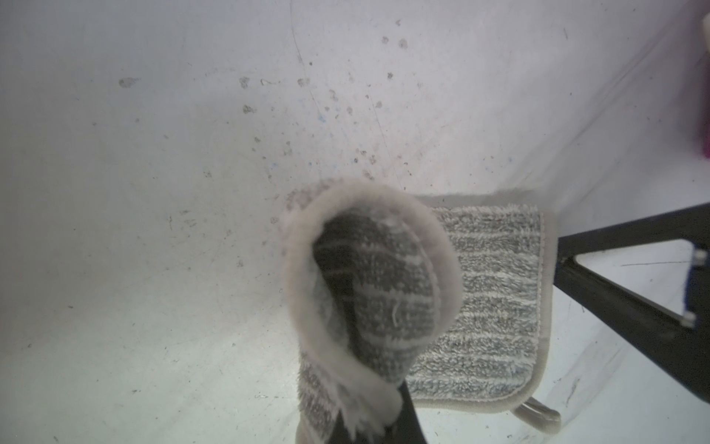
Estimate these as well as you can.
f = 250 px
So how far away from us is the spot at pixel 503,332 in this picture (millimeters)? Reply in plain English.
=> Seen from the camera, the spot at pixel 503,332 lies at a depth of 133mm.
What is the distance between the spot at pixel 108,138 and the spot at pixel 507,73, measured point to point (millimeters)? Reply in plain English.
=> The straight-line distance between the spot at pixel 108,138 and the spot at pixel 507,73 is 211mm.
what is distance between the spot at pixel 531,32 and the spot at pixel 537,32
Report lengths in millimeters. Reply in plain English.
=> The distance from the spot at pixel 531,32 to the spot at pixel 537,32 is 4mm.
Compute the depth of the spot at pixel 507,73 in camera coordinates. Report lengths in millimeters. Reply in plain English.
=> The range from the camera to the spot at pixel 507,73 is 140mm.
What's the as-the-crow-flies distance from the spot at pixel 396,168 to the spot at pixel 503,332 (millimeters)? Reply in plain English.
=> The estimated distance from the spot at pixel 503,332 to the spot at pixel 396,168 is 100mm.
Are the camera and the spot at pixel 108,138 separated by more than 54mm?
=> yes
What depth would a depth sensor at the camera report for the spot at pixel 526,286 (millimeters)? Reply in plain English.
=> The spot at pixel 526,286 sits 131mm from the camera.
